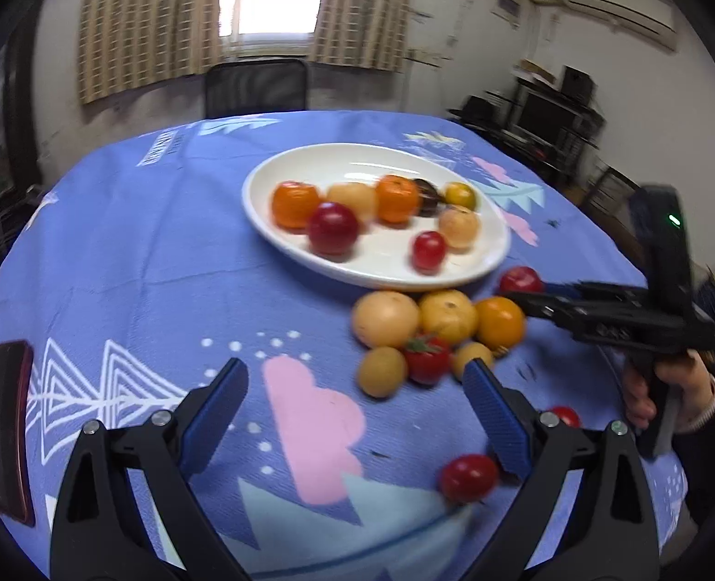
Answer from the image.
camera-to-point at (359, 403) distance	15 centimetres
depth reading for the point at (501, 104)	130 centimetres
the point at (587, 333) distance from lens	12 centimetres
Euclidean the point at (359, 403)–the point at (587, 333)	14 centimetres
